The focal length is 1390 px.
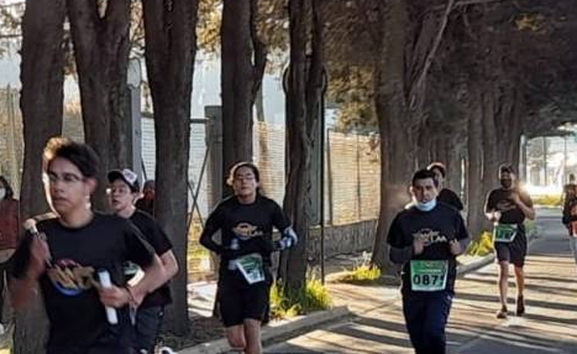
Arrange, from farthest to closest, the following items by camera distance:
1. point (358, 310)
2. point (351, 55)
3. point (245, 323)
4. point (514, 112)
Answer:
point (514, 112)
point (351, 55)
point (358, 310)
point (245, 323)

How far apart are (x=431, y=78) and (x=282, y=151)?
7.08m

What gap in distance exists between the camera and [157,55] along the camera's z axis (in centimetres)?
1586

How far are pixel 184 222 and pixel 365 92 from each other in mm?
24116

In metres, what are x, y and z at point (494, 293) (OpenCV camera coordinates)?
(3.38, 1.92, 22.84)

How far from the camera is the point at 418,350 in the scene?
35.7ft

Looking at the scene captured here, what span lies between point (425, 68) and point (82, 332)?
23.8 meters

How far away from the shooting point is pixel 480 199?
138 feet

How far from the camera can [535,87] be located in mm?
45556

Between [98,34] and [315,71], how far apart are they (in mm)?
8569

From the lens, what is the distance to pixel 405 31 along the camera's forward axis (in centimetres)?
2730

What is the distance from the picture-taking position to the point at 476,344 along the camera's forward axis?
15.1 meters

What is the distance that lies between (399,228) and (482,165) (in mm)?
36332

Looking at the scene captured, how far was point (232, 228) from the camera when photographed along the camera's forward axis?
11104 millimetres

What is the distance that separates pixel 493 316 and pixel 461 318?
0.51 m

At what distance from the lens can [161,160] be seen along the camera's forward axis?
52.7 ft

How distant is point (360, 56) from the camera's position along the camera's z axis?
34.7 metres

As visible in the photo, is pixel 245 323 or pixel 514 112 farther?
pixel 514 112

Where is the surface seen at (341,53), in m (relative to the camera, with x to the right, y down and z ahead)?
(1.31, -3.03, 34.72)

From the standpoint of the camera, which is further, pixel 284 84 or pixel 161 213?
pixel 284 84

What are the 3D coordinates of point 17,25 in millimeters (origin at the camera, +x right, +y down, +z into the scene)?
(-4028, -2250, 20719)

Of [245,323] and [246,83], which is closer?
[245,323]

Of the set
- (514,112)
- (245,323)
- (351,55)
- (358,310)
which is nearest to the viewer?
(245,323)
